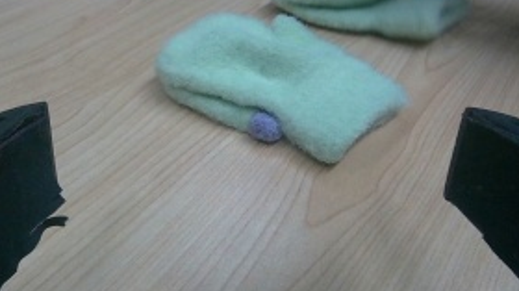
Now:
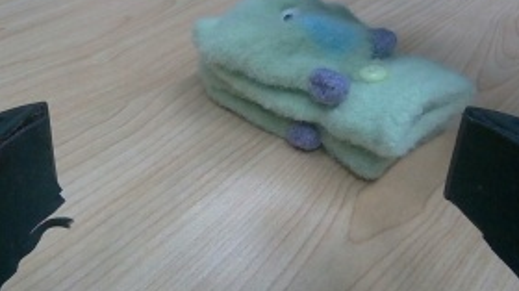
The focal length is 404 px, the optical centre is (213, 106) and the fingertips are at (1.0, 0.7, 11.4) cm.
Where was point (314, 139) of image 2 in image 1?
[276, 131]
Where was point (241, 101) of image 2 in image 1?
[202, 98]
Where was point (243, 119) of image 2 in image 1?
[202, 115]
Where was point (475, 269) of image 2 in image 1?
[425, 241]
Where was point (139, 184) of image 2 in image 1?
[99, 184]
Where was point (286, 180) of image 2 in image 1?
[244, 171]
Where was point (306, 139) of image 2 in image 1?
[268, 132]
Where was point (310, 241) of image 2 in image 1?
[268, 229]
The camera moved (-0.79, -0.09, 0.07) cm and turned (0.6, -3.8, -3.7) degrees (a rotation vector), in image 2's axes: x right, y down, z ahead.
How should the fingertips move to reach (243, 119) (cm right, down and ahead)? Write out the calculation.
In image 1: (202, 115)
Lens distortion: small
Corrected for the turn = (202, 115) rotated by (-0.6, 3.8, 3.7) degrees = (228, 119)
Disparity in x = 228 - 243 = -15 px
Pixels from centre = 228 - 213 = 15 px
Depth = (focal length × move right - pixels from centre × move ahead) / disparity = (404 × (-0.79) - 15 × 0.07) / (-15) = (-319.16 - 1.05) / (-15) = -320.21 / (-15) = 21.3 cm
Right of the camera = (x - centre x) × depth / focal length = (243 - 213) × 21.3 / 404 = 1.6 cm
Down from the camera = (y - centre y) × depth / focal length = (119 - 106) × 21.3 / 404 = 0.7 cm
From the fingertips = (right, down, depth) - fingertips = (1.6, 0.7, 21.3) - (1.0, 0.7, 11.4) = (0.6, 0.0, 9.9) cm
Between the fingers? no
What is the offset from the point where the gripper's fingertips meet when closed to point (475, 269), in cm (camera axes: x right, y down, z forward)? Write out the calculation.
In image 1: (425, 241)
Lens distortion: small
Corrected for the turn = (425, 241) rotated by (-0.6, 3.8, 3.7) degrees = (451, 266)
Disparity in x = 451 - 475 = -24 px
Pixels from centre = 451 - 213 = 238 px
Depth = (focal length × move right - pixels from centre × move ahead) / disparity = (404 × (-0.79) - 238 × 0.07) / (-24) = (-319.16 - 16.66) / (-24) = -335.82 / (-24) = 14.0 cm
Right of the camera = (x - centre x) × depth / focal length = (475 - 213) × 14.0 / 404 = 9.1 cm
Down from the camera = (y - centre y) × depth / focal length = (269 - 106) × 14.0 / 404 = 5.6 cm
From the fingertips = (right, down, depth) - fingertips = (9.1, 5.6, 14.0) - (1.0, 0.7, 11.4) = (8.1, 4.9, 2.6) cm
Between the fingers? no
